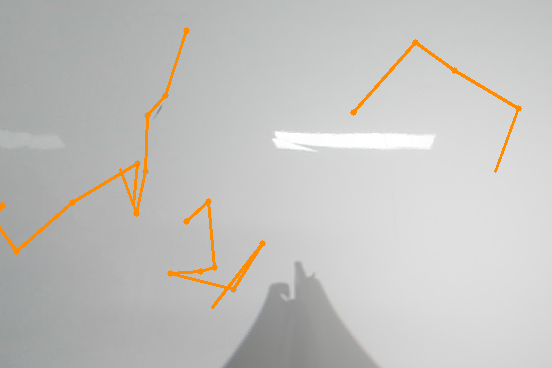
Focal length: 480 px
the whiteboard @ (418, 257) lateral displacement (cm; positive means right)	8.8
